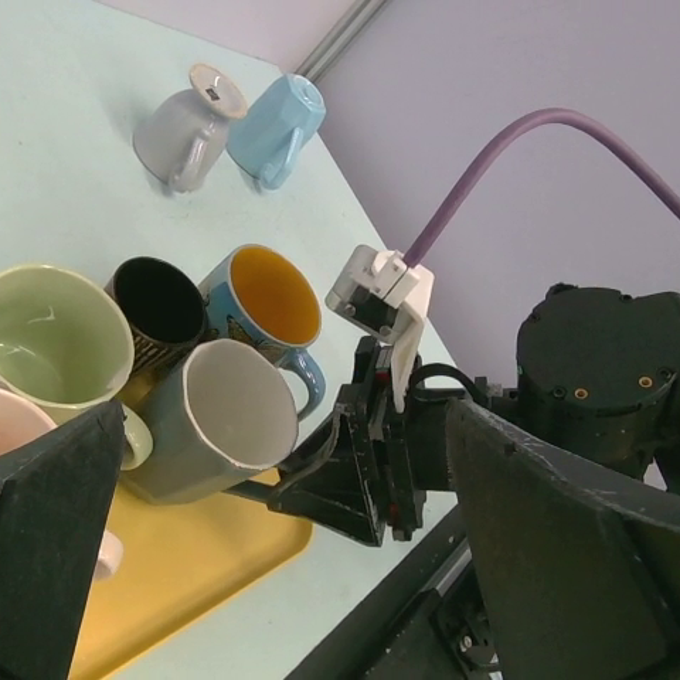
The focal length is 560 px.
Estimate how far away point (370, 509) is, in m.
0.308
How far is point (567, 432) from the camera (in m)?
0.224
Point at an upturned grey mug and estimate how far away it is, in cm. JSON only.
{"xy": [186, 131], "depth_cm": 52.4}
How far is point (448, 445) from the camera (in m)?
0.148
